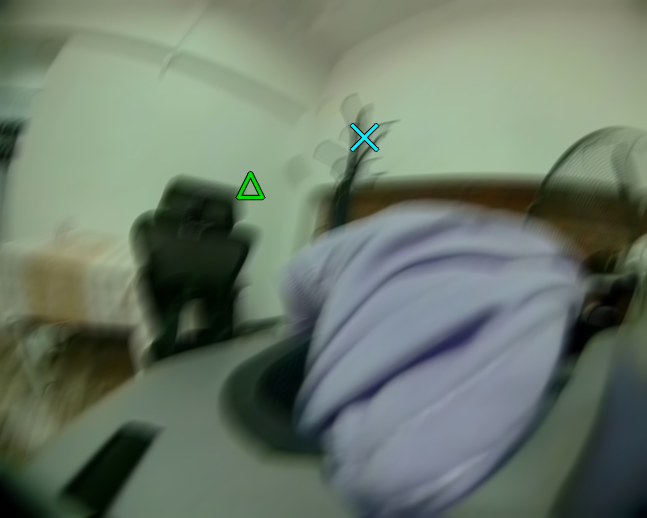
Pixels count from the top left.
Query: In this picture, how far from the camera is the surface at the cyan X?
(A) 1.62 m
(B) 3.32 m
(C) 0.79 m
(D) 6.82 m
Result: (C)
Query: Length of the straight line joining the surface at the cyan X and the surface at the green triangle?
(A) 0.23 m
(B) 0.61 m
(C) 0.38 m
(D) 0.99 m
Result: (D)
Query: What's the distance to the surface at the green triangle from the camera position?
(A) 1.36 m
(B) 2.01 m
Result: (A)
